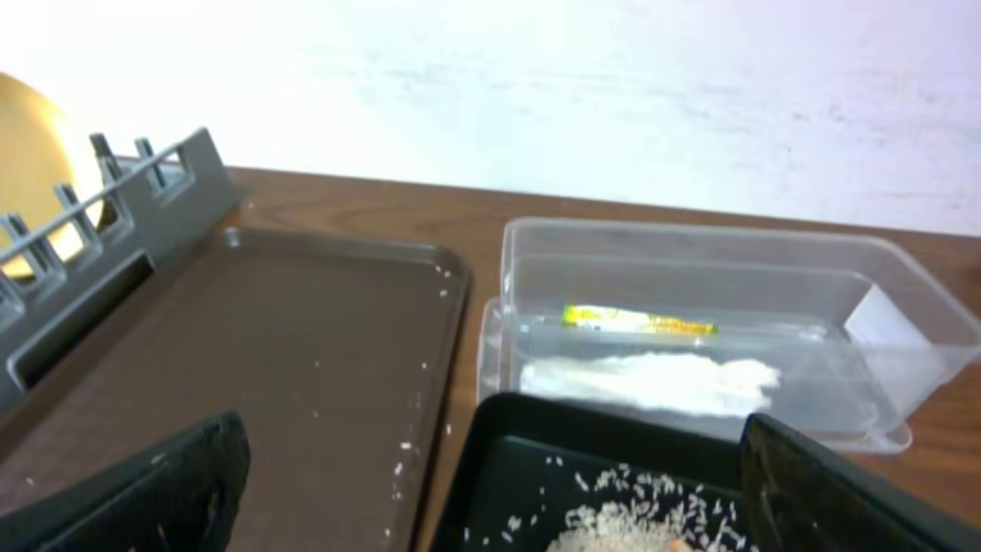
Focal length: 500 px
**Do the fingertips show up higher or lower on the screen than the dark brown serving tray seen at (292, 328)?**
lower

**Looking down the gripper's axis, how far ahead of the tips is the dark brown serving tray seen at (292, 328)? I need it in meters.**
0.308

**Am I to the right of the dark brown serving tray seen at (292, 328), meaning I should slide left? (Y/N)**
Y

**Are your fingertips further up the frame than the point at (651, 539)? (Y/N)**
Y

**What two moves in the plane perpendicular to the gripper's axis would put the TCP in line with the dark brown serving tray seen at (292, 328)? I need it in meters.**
0.174 to the left / 0.156 down

